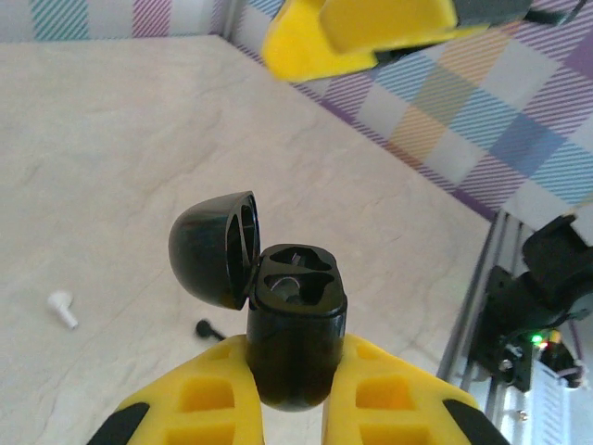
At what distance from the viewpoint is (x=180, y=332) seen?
0.306 metres

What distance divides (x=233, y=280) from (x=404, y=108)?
0.757 metres

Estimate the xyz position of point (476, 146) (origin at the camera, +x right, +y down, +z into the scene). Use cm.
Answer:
(35.8, -14.9, 69.9)

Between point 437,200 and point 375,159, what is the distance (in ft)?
0.434

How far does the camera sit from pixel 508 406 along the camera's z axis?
1.237ft

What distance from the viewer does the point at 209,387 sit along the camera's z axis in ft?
0.224

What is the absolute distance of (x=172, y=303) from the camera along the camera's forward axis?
1.059ft

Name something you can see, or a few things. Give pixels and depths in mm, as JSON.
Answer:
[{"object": "open case", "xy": [296, 287], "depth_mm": 81}]

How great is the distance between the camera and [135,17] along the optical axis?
67.3 centimetres

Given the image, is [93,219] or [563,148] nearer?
[93,219]

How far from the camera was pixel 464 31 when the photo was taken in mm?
120

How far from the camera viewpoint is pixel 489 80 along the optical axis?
643mm

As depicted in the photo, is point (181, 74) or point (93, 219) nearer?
point (93, 219)

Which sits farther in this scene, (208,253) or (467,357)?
(467,357)

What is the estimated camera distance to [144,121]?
49.8cm

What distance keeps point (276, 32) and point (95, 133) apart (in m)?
0.372

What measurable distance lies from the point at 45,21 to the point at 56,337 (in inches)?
20.89

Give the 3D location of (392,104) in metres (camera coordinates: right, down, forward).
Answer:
(0.210, -0.248, 0.752)
